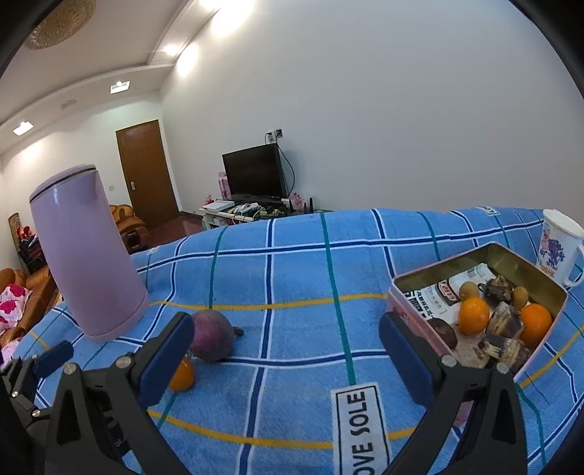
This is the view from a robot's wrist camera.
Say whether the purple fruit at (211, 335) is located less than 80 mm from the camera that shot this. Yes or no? no
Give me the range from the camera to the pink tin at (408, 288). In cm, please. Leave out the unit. 21.0
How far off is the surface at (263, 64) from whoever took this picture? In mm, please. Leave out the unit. 1392
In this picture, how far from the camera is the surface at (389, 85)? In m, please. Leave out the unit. 0.899
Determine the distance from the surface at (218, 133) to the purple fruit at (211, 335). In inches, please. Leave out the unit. 102.8
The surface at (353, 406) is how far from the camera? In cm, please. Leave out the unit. 13.1
